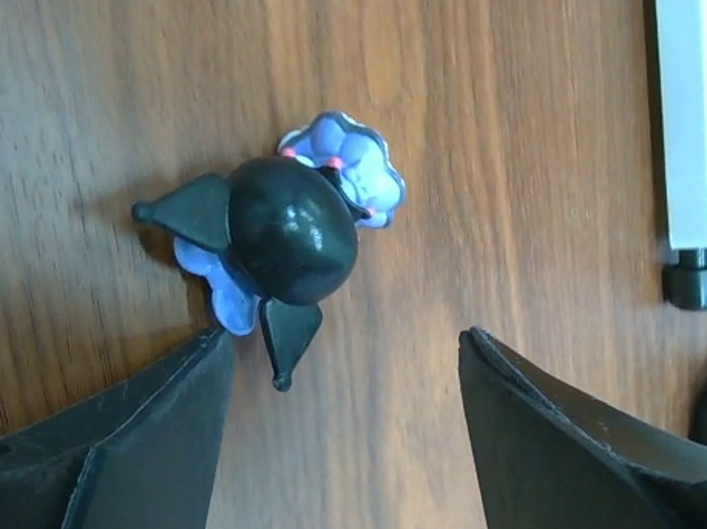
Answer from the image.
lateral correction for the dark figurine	left
